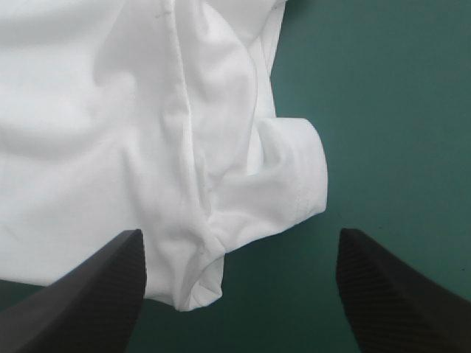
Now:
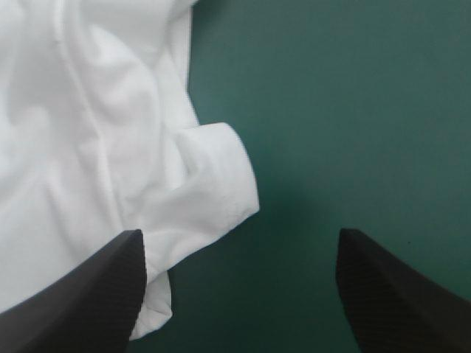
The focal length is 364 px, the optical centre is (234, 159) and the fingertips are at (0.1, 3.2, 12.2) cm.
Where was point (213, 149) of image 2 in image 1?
[296, 143]
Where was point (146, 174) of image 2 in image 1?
[232, 155]
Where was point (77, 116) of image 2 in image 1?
[168, 88]
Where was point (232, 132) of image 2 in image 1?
[313, 129]
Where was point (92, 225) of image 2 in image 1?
[167, 194]
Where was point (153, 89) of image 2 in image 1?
[251, 74]
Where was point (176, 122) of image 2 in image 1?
[259, 110]
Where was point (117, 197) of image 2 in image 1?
[199, 172]
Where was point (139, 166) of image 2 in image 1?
[224, 146]
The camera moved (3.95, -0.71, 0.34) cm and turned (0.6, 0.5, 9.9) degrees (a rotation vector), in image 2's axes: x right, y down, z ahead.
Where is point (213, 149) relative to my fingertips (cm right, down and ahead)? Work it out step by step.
In image 1: (296, 143)
Lens distortion: small
Corrected for the turn = (296, 143) rotated by (-0.6, -0.5, -9.9) degrees = (289, 137)
Disparity in x = 289 - 213 = 76 px
Pixels from centre = 289 - 234 = 55 px
Depth = (focal length · move right - pixels from centre · move ahead) / disparity = (364 · 3.95 - 55 · 0.34) / 76 = (1437.8 - 18.7) / 76 = 1419.1 / 76 = 18.7 cm
Right of the camera = (x - centre x) · depth / focal length = (213 - 234) · 18.7 / 364 = -1.1 cm
Down from the camera = (y - centre y) · depth / focal length = (149 - 159) · 18.7 / 364 = -0.5 cm
From the fingertips = (right, down, depth) - fingertips = (-1.1, -0.5, 18.7) - (0.1, 3.2, 12.2) = (-1.2, -3.7, 6.5) cm
If I closed now, would that point be between the fingertips? no
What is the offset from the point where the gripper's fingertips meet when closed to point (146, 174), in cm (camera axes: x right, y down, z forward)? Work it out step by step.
In image 1: (232, 155)
Lens distortion: small
Corrected for the turn = (232, 155) rotated by (-0.6, -0.5, -9.9) degrees = (229, 159)
Disparity in x = 229 - 146 = 83 px
Pixels from centre = 229 - 234 = -5 px
Depth = (focal length · move right - pixels from centre · move ahead) / disparity = (364 · 3.95 - (-5) · 0.34) / 83 = (1437.8 - (-1.7)) / 83 = 1439.5 / 83 = 17.3 cm
Right of the camera = (x - centre x) · depth / focal length = (146 - 234) · 17.3 / 364 = -4.2 cm
Down from the camera = (y - centre y) · depth / focal length = (174 - 159) · 17.3 / 364 = 0.7 cm
From the fingertips = (right, down, depth) - fingertips = (-4.2, 0.7, 17.3) - (0.1, 3.2, 12.2) = (-4.3, -2.5, 5.1) cm
If I closed now, would that point be between the fingertips? no
